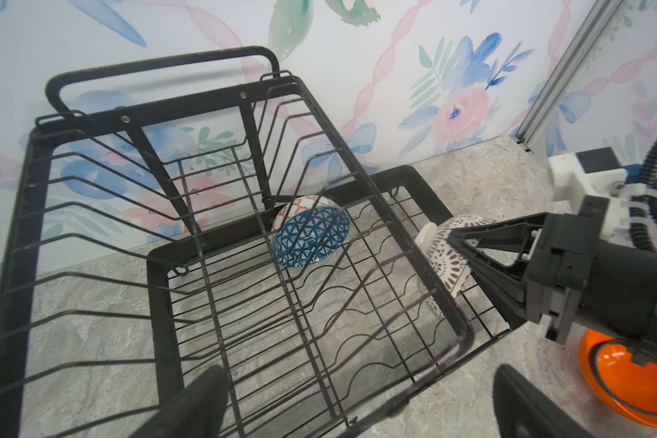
[request] How wide does the blue-white floral bowl measure? [centimeters]
[reply] 10.4 cm.
[request] How far off is the dish rack from whoever took this picture? [centimeters]
[reply] 31.4 cm.
